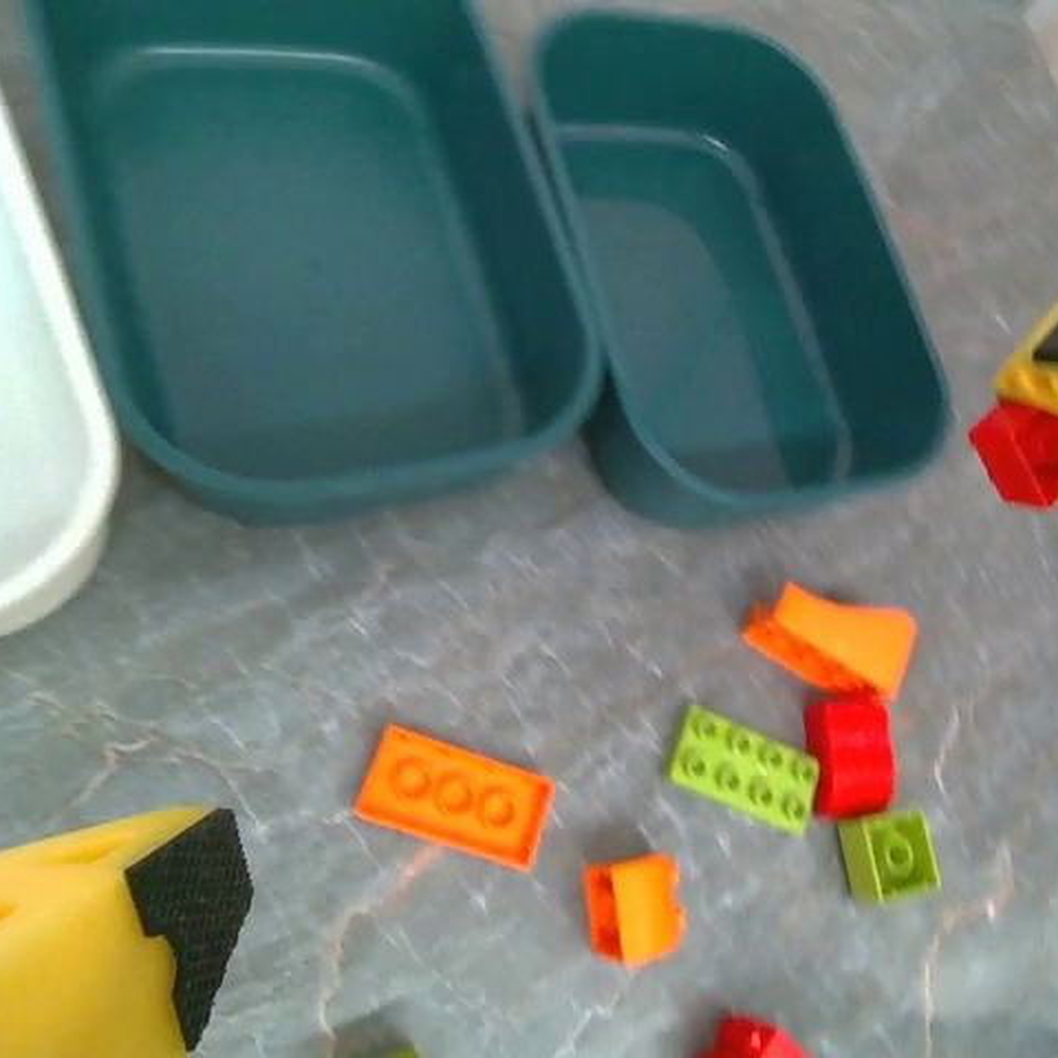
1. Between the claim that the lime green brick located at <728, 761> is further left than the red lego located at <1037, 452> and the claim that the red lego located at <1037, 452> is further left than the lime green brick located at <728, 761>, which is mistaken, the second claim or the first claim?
the second claim
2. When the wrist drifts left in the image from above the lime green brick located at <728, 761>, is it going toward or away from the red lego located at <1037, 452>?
away from
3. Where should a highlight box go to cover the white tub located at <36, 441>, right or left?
left
